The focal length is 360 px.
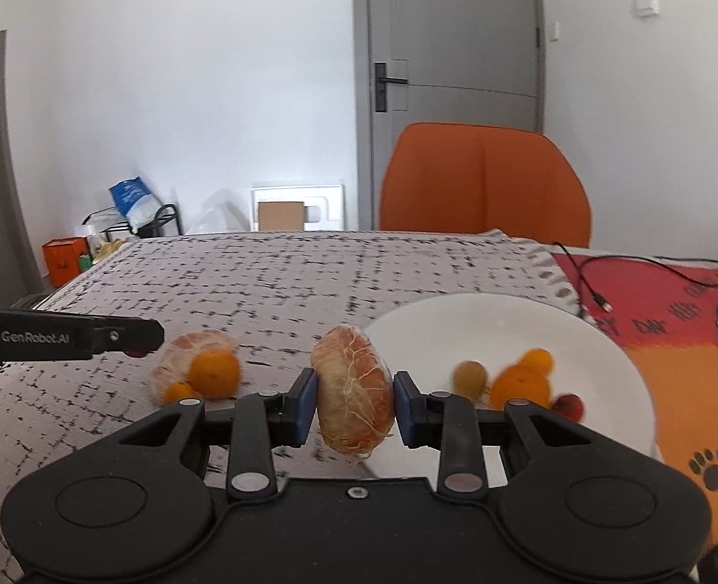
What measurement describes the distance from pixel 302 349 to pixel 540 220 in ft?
2.150

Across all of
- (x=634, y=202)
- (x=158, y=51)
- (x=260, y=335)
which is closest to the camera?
(x=260, y=335)

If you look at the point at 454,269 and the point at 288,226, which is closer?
the point at 454,269

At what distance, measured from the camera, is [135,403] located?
23.3 centimetres

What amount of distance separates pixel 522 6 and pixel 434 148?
4.194 feet

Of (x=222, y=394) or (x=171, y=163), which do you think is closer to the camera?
(x=222, y=394)

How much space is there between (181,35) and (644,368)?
6.981ft

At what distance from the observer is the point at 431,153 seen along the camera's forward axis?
705mm

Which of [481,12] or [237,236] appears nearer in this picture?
[237,236]

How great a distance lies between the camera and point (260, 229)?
1773 millimetres

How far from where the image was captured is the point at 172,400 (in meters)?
0.217

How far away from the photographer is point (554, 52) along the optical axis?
1.170 m

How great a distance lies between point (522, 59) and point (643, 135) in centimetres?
86.7

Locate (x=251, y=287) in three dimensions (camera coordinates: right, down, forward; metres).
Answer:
(-0.117, -0.004, 0.383)

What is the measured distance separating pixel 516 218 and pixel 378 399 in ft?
2.424

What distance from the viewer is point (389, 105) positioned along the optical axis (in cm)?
149.0

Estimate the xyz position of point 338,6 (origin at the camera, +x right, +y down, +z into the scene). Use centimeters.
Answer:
(-9.3, -130.2, 127.7)

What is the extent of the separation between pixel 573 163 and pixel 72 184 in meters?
2.815

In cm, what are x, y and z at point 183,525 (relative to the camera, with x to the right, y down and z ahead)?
(-2.6, 3.5, 4.2)

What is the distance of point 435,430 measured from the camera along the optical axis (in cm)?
9.4

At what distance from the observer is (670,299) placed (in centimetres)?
35.0

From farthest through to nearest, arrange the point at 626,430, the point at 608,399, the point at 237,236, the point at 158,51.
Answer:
1. the point at 158,51
2. the point at 237,236
3. the point at 608,399
4. the point at 626,430

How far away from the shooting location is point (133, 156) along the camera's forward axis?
168.8 centimetres
